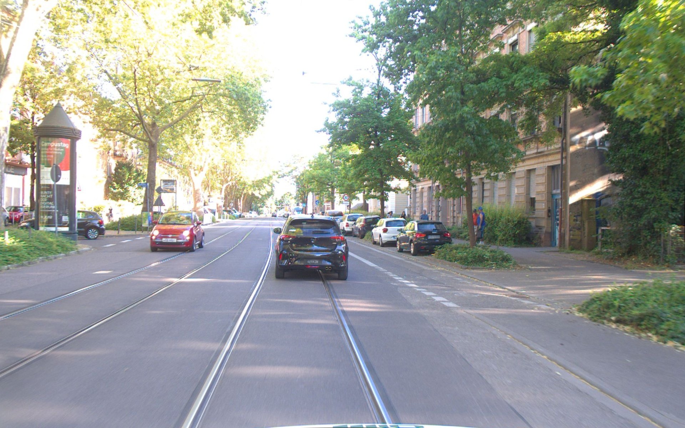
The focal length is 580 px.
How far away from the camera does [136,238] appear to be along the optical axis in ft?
103

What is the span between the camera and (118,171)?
74.0m

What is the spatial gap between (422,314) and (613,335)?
2.71 metres

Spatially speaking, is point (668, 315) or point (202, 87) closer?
point (668, 315)

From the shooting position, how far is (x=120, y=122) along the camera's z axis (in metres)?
44.9

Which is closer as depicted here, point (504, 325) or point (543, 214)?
point (504, 325)

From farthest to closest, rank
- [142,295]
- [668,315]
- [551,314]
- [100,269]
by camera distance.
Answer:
1. [100,269]
2. [142,295]
3. [551,314]
4. [668,315]

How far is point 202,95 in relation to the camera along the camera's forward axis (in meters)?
40.7

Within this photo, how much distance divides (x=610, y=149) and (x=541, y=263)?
500 cm

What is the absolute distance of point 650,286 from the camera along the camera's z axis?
9260 mm

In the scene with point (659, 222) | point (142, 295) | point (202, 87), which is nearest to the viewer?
point (142, 295)

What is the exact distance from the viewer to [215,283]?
12.3 metres

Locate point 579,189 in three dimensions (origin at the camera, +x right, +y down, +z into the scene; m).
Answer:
(9.80, -0.85, 24.41)

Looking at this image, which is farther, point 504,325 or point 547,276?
point 547,276

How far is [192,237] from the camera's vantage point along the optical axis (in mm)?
21939

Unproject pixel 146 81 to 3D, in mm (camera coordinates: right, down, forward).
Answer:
(-12101, -7394, 34495)

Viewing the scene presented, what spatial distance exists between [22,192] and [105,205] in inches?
488

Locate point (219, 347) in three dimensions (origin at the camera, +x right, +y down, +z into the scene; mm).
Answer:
(-1470, 1490, 6582)

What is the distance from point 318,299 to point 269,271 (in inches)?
200

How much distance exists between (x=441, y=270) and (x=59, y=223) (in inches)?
573

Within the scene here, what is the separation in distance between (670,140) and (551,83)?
4350 mm

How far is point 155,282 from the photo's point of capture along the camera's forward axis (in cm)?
1223

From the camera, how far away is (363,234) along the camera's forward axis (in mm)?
39426
